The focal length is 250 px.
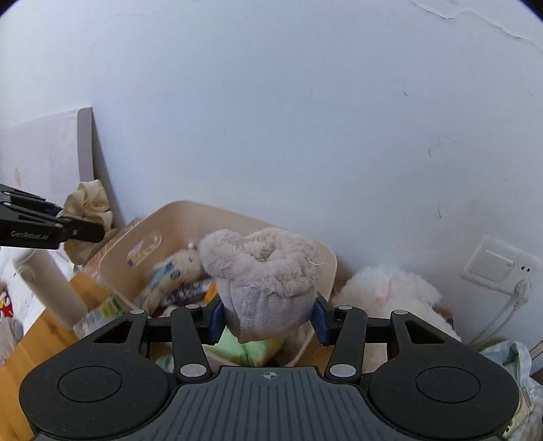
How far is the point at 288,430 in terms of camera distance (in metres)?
0.037

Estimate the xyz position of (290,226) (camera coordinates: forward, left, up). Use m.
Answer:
(0.373, -0.037, 0.010)

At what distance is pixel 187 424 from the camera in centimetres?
3.6

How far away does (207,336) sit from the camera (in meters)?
0.089

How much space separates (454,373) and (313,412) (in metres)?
0.039

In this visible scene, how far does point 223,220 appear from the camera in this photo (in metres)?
0.373

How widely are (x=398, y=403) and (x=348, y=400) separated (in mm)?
12

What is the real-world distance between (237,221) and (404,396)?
338 mm

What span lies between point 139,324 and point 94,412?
0.043m

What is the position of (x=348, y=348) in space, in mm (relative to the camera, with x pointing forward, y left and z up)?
(64, -24, -34)

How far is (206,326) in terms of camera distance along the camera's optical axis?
0.089 metres

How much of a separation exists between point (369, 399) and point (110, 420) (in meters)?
0.057

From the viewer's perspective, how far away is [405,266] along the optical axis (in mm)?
323

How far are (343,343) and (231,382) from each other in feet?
0.117

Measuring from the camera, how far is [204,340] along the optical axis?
0.290 feet

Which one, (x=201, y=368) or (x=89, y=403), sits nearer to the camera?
(x=89, y=403)

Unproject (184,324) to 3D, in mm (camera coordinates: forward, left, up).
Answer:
(79, 28, -32)

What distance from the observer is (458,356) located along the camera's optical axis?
49mm

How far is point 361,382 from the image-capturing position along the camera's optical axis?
0.052 m
